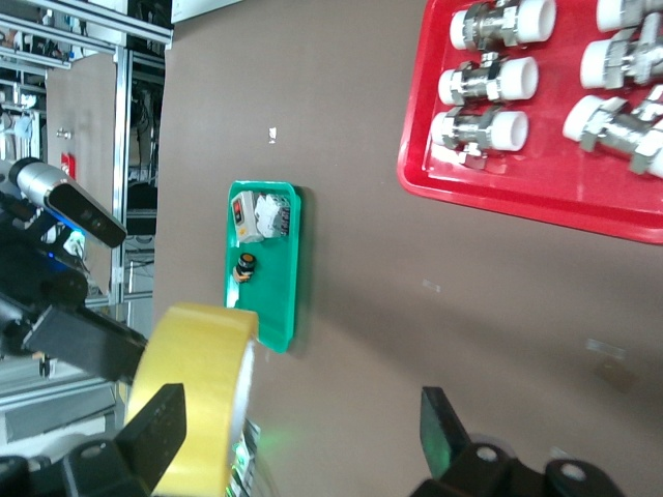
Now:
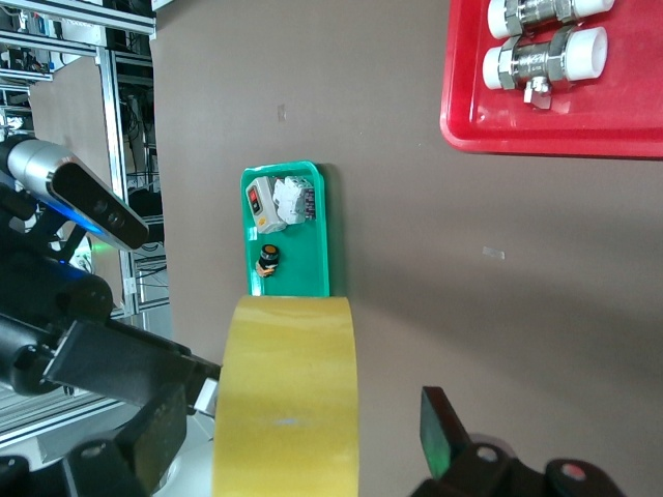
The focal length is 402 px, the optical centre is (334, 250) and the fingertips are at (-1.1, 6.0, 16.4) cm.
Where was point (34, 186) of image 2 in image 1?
[34, 198]
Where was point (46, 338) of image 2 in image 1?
[29, 315]
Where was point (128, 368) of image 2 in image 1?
[87, 345]
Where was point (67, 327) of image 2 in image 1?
[45, 309]
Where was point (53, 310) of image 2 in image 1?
[37, 293]
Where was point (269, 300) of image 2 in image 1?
[197, 304]
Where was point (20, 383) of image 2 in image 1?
[5, 346]
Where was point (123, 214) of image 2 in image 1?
[105, 221]
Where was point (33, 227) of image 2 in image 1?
[31, 226]
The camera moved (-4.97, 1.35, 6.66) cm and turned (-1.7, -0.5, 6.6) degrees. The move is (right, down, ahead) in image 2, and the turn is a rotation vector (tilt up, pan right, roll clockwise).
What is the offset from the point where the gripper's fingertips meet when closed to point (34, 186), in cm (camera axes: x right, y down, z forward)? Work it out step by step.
Same point in image 1: (34, 198)
Lens distortion: small
With the camera's turn undone = (34, 198) rotated by (1.7, 0.5, -6.6) degrees = (34, 221)
Disparity in y = 221 - 186 = 35 px
Pixels from centre = 221 - 250 = -29 px
Depth = (focal length * move down - pixels from centre * move ahead) / disparity = (402 * 1.35 - (-29) * 6.66) / 35 = (542.7 - (-193.14)) / 35 = 735.84 / 35 = 21.0 cm
Right of the camera = (x - centre x) * depth / focal length = (34 - 334) * 21.0 / 402 = -15.7 cm
Down from the camera = (y - centre y) * depth / focal length = (186 - 250) * 21.0 / 402 = -3.3 cm
From the fingertips = (right, down, depth) - fingertips = (-15.7, -3.3, 21.0) - (-1.1, 6.0, 16.4) = (-14.6, -9.3, 4.6) cm
Between the fingers? no
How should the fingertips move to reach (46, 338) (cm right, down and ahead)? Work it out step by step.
Same point in image 1: (29, 315)
Lens distortion: small
With the camera's turn undone = (29, 315) rotated by (1.7, 0.5, -6.6) degrees = (45, 336)
Disparity in y = 336 - 338 = -2 px, too small to triangulate
Depth ~ 20.7 cm
Right of the camera ~ -15.0 cm
Down from the camera ~ 4.6 cm
From the fingertips = (right, down, depth) - fingertips = (-15.0, 4.6, 20.7) - (-1.1, 6.0, 16.4) = (-13.9, -1.4, 4.3) cm
Between the fingers? no
